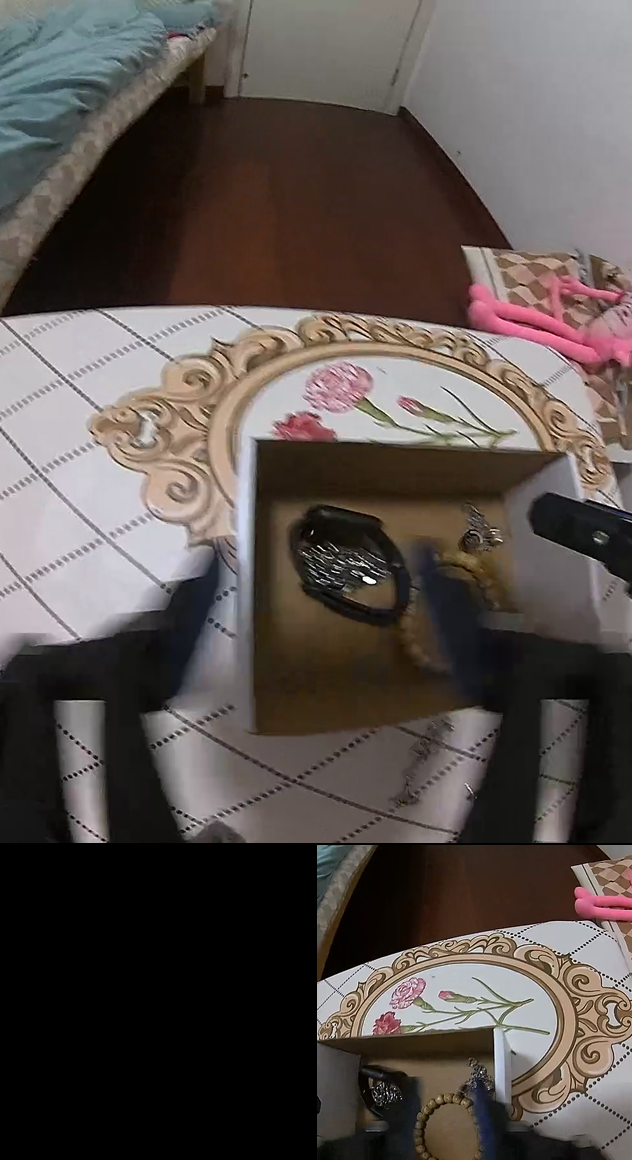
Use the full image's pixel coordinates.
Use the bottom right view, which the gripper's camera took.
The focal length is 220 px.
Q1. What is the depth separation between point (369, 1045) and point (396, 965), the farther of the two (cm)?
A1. 9.4 centimetres

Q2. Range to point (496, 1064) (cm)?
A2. 12.5 centimetres

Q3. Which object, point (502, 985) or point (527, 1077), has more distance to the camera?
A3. point (502, 985)

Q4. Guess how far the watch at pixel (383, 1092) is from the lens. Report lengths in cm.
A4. 19.5 centimetres

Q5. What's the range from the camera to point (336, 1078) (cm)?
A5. 18.7 centimetres

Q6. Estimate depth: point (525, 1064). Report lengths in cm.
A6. 18.8 centimetres

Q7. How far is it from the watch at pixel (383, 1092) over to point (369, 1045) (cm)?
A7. 5.4 centimetres

